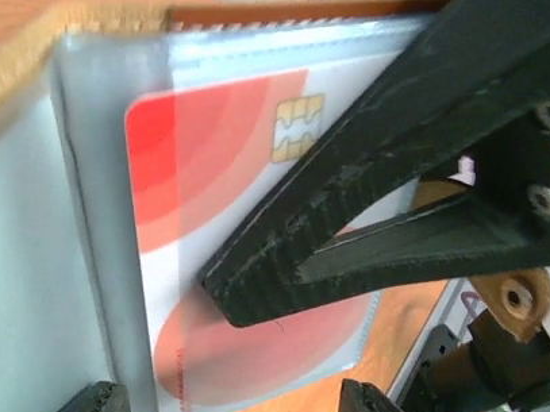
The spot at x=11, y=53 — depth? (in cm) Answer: 6.7 cm
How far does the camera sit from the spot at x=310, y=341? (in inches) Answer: 4.9 in
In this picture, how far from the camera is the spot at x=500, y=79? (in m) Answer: 0.077 m
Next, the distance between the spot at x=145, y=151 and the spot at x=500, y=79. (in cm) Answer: 5.1 cm
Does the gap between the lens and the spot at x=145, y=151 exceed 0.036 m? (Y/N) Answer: Y
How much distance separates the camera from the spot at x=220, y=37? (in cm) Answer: 7.3 cm
